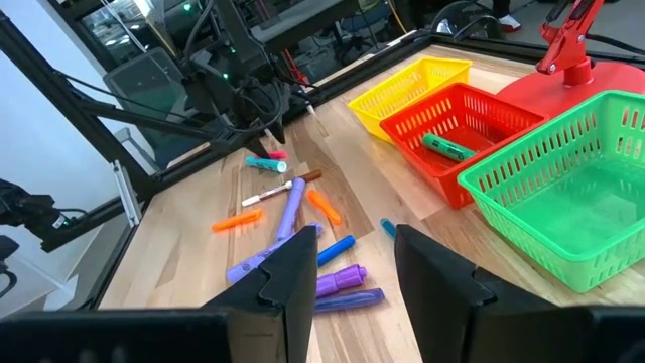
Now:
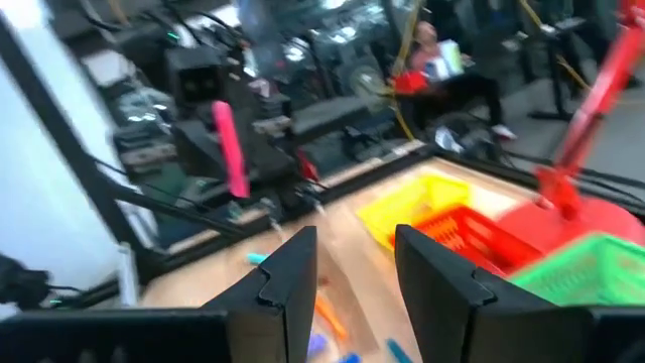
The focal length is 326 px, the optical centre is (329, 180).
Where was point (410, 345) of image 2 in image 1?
[403, 221]
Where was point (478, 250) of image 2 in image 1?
[474, 129]
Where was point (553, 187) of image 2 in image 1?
[559, 45]
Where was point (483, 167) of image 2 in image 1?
[483, 47]
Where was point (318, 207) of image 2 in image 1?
[310, 107]
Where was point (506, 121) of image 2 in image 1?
[511, 8]
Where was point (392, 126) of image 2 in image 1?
[387, 25]
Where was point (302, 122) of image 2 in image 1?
[286, 20]
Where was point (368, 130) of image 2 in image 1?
[360, 32]
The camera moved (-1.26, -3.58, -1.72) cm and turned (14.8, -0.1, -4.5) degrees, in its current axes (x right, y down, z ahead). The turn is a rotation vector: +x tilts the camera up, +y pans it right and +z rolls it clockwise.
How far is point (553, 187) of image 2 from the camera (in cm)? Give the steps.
Same point in image 1: (559, 45)
Lens distortion: small
Corrected for the turn = (559, 45) rotated by (-14.8, 0.1, 4.5) degrees = (552, 153)
Parallax in y = 153 - 187 = -34 px
Pixels from centre = 153 - 180 = -27 px
Depth = (focal length · move down - pixels from centre · move ahead) / parallax = (326 · (-3.58) - (-27) · (-1.72)) / (-34) = (-1167.08 - 46.44) / (-34) = -1213.52 / (-34) = 35.7 cm
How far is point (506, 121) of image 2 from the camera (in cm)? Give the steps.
Same point in image 1: (511, 8)
Lens distortion: small
Corrected for the turn = (511, 8) rotated by (-14.8, 0.1, 4.5) degrees = (504, 117)
Parallax in y = 117 - 121 = -4 px, too small to triangulate
Depth by eye ≈ 337.7 cm
